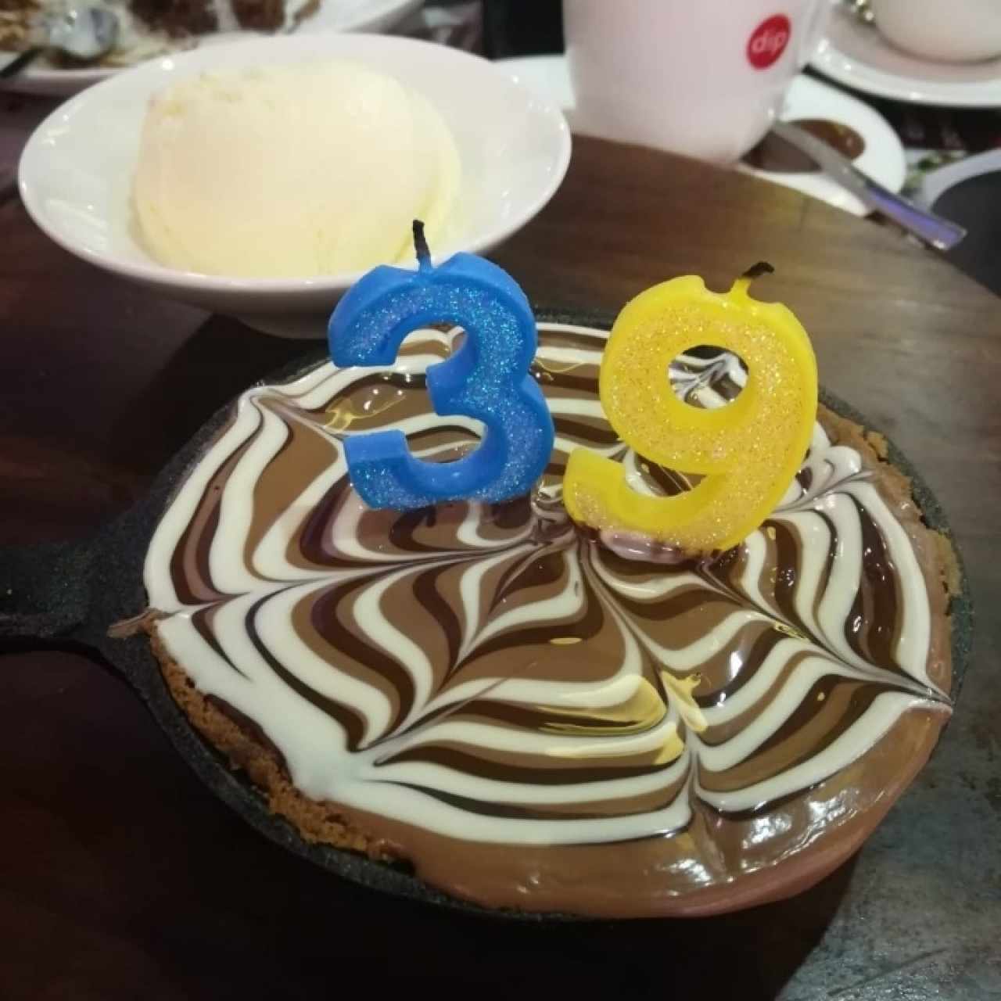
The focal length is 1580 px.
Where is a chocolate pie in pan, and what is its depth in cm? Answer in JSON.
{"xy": [554, 653], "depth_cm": 29.4}
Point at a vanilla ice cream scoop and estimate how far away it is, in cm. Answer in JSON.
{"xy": [292, 170], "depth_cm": 39.2}
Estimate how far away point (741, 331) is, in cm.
28.9
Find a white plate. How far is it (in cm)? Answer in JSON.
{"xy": [111, 132], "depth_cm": 43.8}
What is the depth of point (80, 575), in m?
0.31
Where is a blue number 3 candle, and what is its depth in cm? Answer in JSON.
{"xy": [450, 381], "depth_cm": 30.8}
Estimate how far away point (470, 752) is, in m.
0.28
